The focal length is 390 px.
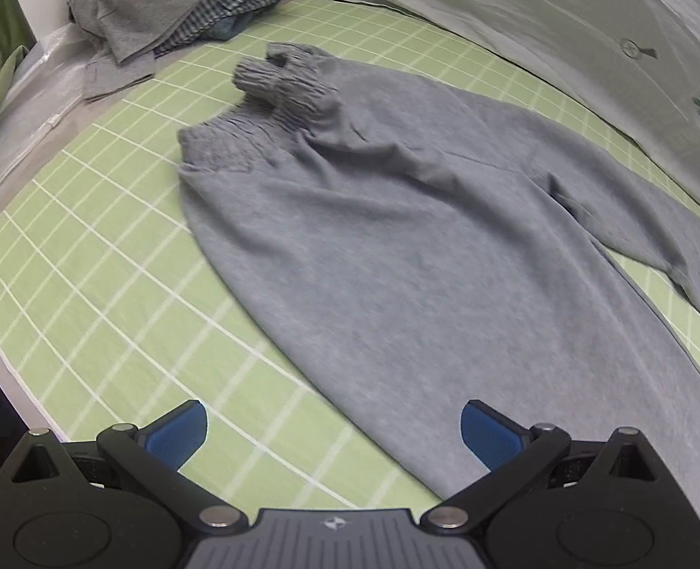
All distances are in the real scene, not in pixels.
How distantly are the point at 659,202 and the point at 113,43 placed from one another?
0.72 metres

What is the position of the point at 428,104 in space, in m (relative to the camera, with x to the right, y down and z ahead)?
(0.074, -0.171, 0.335)

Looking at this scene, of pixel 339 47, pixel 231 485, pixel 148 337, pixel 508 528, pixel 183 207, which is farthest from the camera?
pixel 339 47

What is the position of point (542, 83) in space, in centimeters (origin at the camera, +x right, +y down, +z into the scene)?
(27.4, -29.0, 44.8)

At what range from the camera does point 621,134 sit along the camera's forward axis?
0.43 m

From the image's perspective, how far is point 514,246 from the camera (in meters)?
0.28

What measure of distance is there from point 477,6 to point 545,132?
0.26m

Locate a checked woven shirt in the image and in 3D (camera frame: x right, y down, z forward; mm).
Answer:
(230,3), at (-152, -377, 397)

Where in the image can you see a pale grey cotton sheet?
[566, 19]

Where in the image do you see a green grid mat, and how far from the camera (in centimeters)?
(101, 273), 26.0 centimeters

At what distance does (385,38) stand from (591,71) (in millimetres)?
293

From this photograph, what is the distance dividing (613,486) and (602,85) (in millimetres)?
568

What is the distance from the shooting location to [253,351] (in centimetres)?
24.6

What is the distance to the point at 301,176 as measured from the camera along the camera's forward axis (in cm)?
30.6

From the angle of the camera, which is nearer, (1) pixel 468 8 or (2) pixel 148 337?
(2) pixel 148 337

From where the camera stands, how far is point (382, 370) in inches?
9.50

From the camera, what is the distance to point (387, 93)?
1.116ft

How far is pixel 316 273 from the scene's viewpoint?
0.27 metres

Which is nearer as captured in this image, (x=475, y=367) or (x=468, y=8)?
(x=475, y=367)

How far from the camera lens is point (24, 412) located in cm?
20.3
